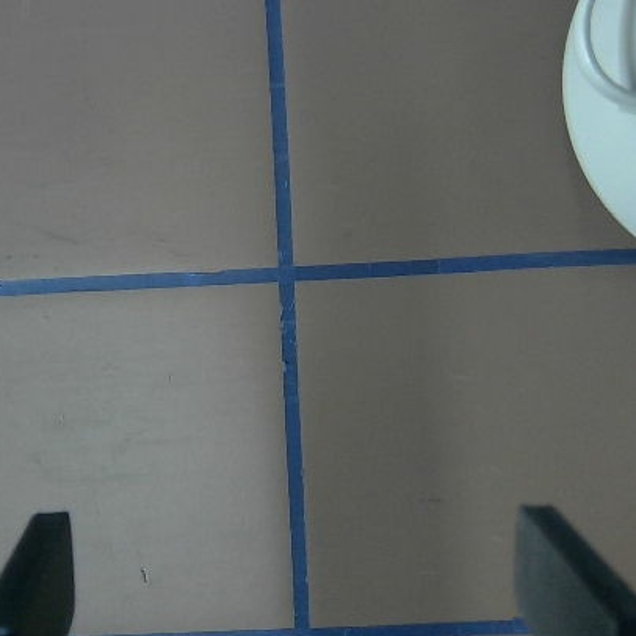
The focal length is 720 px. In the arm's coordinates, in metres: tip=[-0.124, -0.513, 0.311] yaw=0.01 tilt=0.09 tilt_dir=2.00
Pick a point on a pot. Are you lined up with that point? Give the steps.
Pot: at (635, 121)
Going straight down, the gripper lands at: (269, 345)
Error right in the image: about 0.182 m
Error up in the image: about 0.123 m
Image right, in the arm's axes = (cos(yaw), sin(yaw)) = (cos(0.01), sin(0.01)) = (1.000, 0.010)
Image up, in the arm's axes = (-sin(yaw), cos(yaw)) = (-0.010, 1.000)
Move = error right * image right + error up * image up = 0.182 * (1.000, 0.010) + 0.123 * (-0.010, 1.000) = (0.181, 0.125) m
New position = tip + move = (-0.124, -0.513) + (0.181, 0.125) = (0.057, -0.388) m
Length of the move = sqrt(0.181^2 + 0.125^2) = 0.220 m
Lined up (within 0.02 m)? 0.220 >= 0.02, so no
